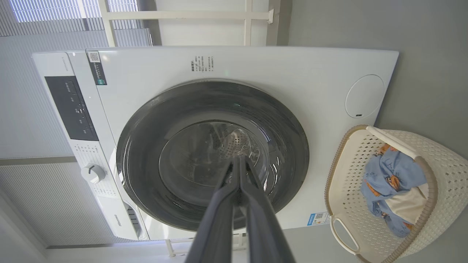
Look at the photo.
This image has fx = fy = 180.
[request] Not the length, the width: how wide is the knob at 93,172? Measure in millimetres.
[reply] About 52 mm
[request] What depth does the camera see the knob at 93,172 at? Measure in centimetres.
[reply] About 43.3 cm
